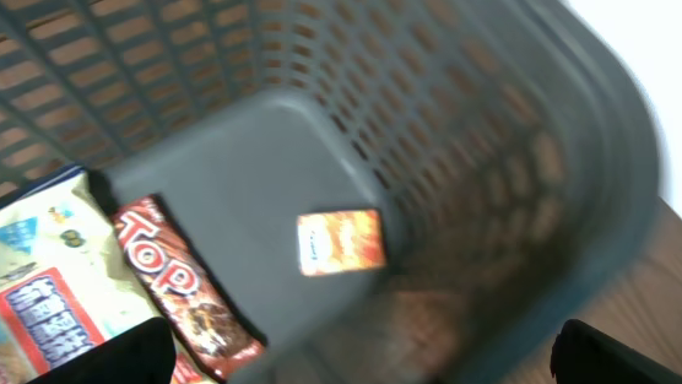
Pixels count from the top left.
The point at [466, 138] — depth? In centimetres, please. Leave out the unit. 26.1
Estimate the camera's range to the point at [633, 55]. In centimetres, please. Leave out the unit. 42.5
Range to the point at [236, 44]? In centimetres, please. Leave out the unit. 34.2
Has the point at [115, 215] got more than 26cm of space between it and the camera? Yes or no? Yes.
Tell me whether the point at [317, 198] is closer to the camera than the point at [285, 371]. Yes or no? No.
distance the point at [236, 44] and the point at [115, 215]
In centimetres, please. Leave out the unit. 18.0
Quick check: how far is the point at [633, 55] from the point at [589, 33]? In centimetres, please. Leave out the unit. 33.7
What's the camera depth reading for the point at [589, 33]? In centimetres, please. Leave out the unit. 17.5
